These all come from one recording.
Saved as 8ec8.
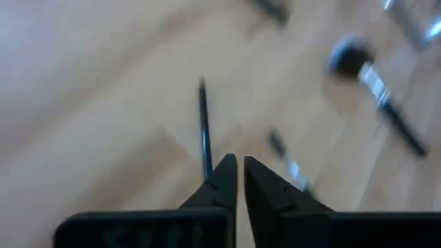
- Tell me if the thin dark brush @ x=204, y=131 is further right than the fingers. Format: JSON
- {"answer": false}
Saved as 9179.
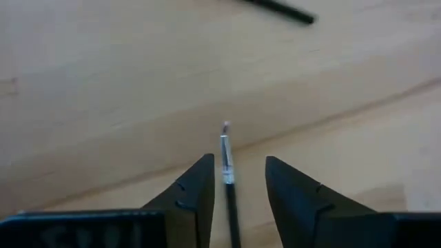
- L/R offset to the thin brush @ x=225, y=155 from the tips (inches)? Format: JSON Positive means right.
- {"right_in": -0.3}
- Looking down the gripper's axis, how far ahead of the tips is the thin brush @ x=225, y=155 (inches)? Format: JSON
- {"answer_in": 0.9}
